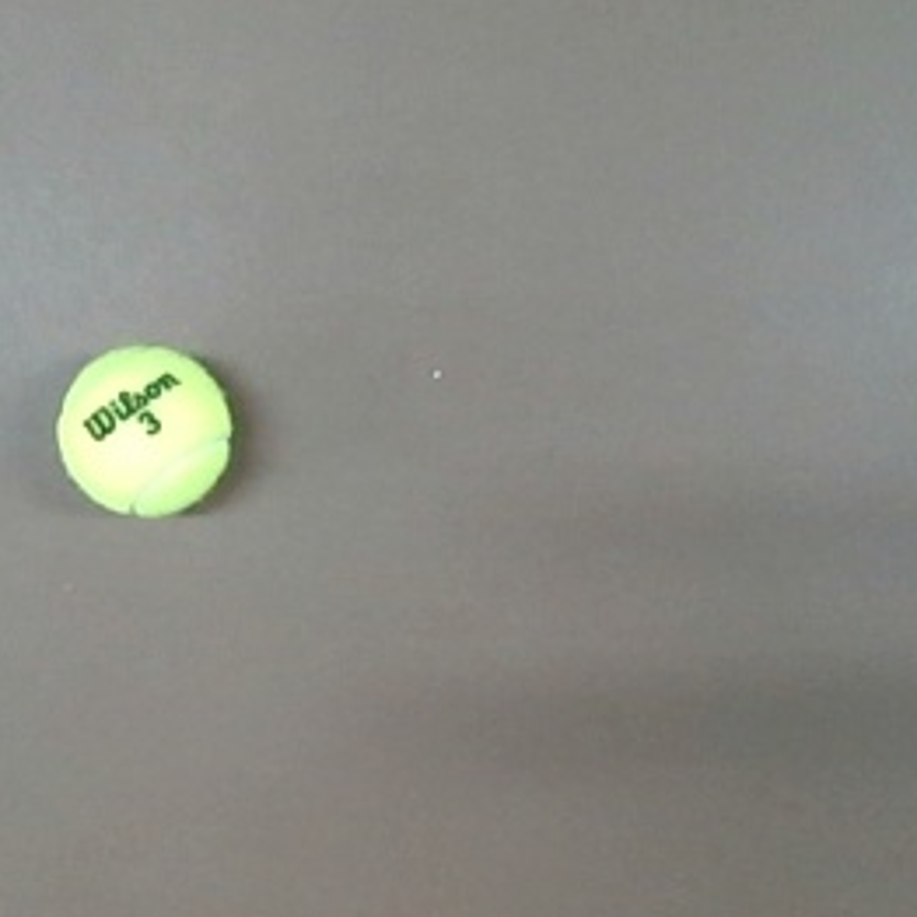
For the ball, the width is 7 centimetres.
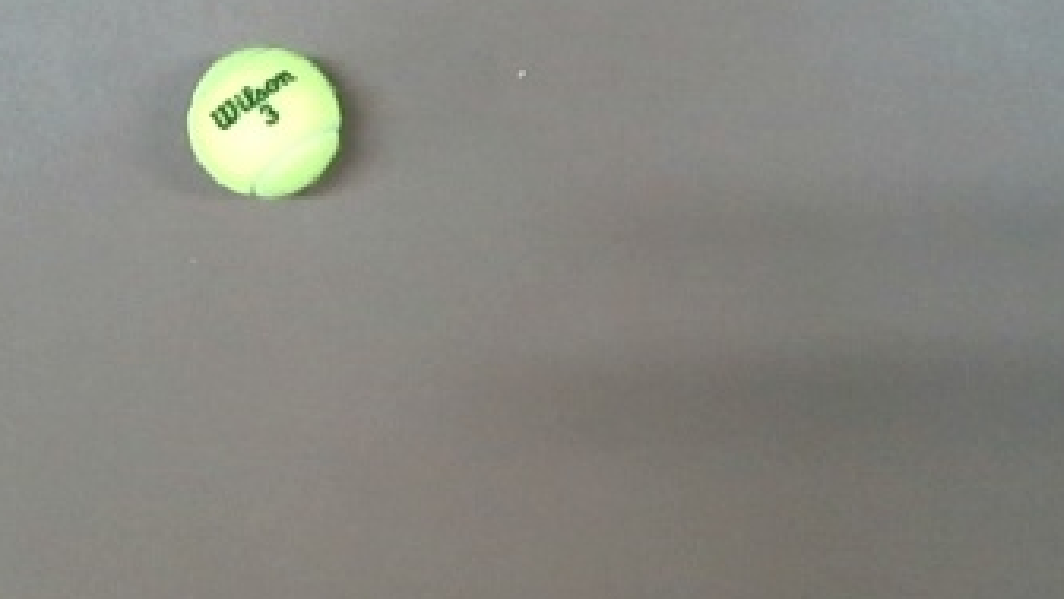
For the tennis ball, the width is 7 centimetres.
